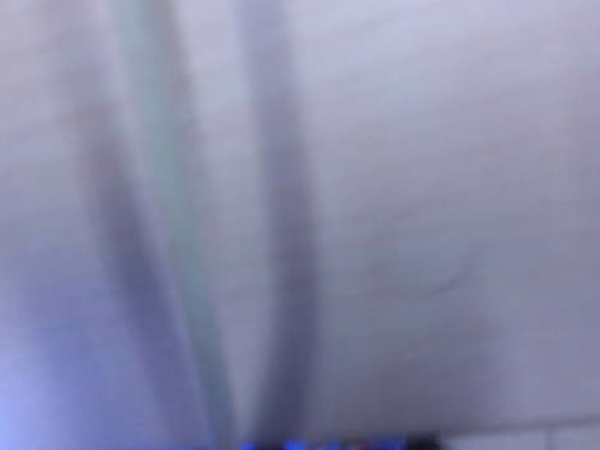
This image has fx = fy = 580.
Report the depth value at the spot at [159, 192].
Around 2.4 in

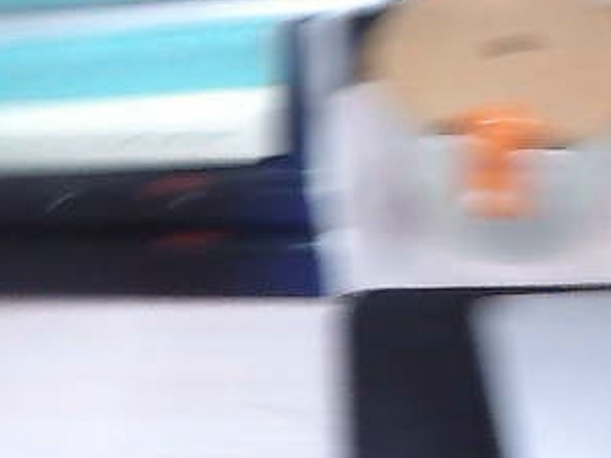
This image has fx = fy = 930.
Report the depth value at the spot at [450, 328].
Around 14.2 in

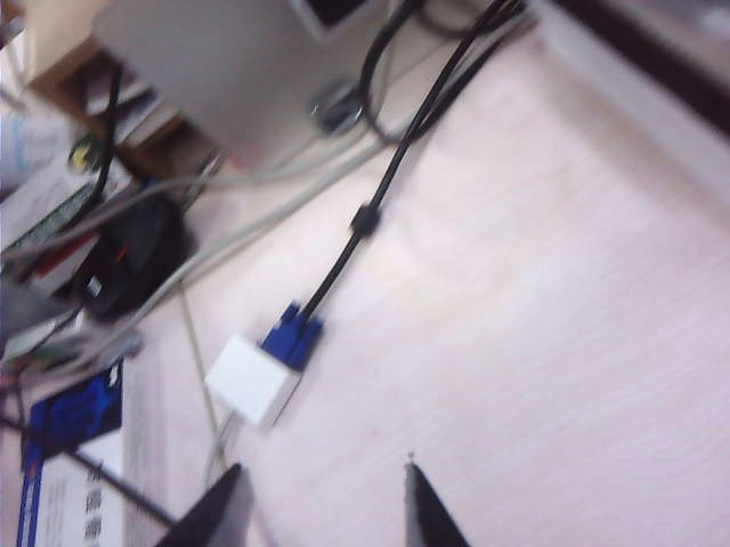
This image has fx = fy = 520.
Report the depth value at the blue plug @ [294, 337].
Around 12.8 in

